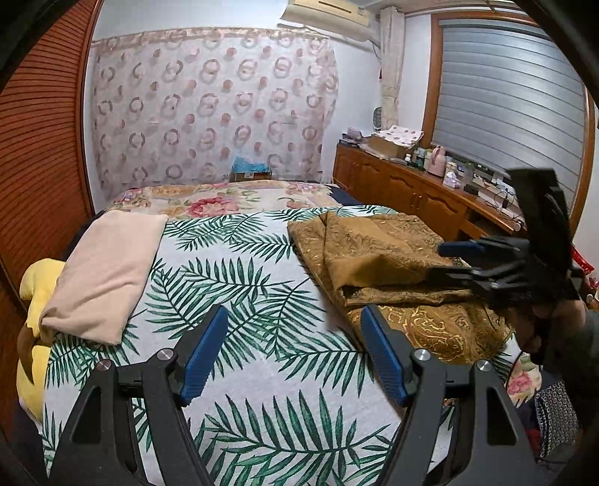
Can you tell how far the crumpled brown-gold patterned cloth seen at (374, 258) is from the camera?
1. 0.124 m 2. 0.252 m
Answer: 2
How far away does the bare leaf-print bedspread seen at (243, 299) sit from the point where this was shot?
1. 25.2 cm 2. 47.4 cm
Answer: 1
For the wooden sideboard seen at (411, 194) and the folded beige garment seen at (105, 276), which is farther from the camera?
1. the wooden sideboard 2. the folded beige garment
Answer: 1
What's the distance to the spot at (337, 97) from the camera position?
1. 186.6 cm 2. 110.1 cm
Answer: 1
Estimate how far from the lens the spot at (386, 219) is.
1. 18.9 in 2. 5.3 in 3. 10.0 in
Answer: 1
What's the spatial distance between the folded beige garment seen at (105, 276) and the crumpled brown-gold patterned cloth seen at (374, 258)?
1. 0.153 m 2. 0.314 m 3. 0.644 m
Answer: 2
